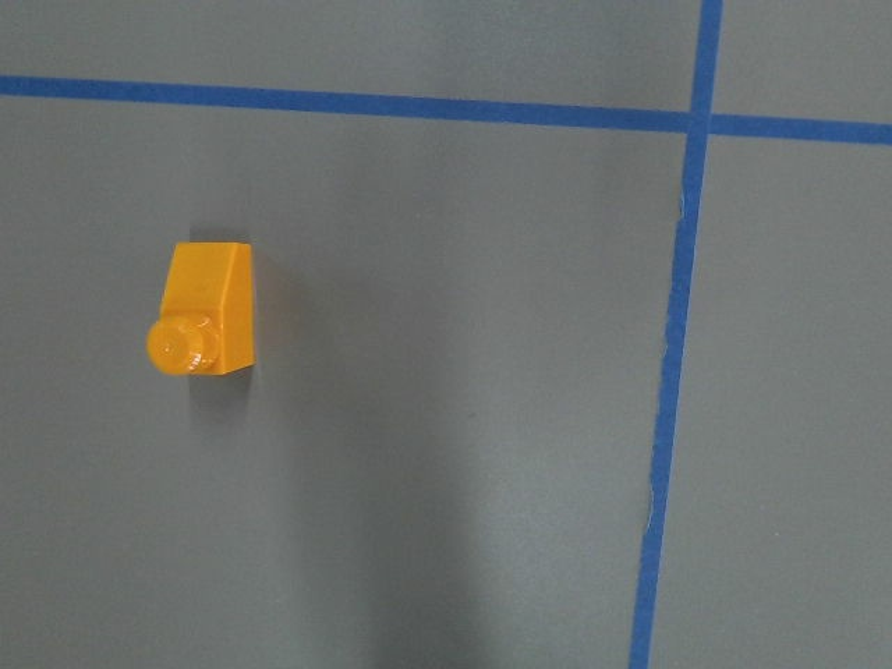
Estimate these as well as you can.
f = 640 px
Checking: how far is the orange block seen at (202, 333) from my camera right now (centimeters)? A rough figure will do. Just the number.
29
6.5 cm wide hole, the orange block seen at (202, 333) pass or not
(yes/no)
Yes.
